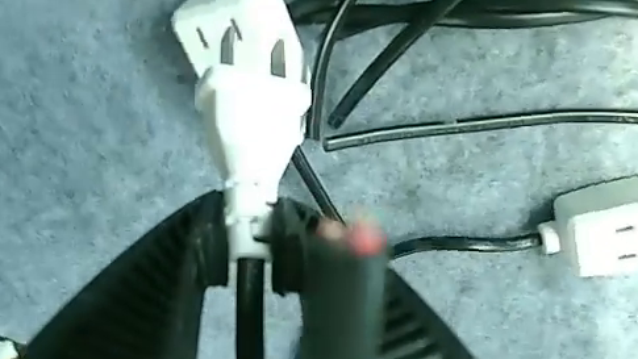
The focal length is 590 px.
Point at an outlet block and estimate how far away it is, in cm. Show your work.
Position in the image: (633, 229)
Endpoints: (613, 181), (632, 272)
Size in pixels = sqrt((632 - 613)^2 + (272 - 181)^2) = 93 px
Physical size: about 3.3 cm
Depth = focal length * physical size / size in pixels = 590 * 3.3 / 93 = 20.9 cm
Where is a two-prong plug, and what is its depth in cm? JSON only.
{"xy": [253, 125], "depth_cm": 13.6}
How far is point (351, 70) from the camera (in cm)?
20.1
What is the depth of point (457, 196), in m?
0.222
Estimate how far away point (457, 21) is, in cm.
17.5
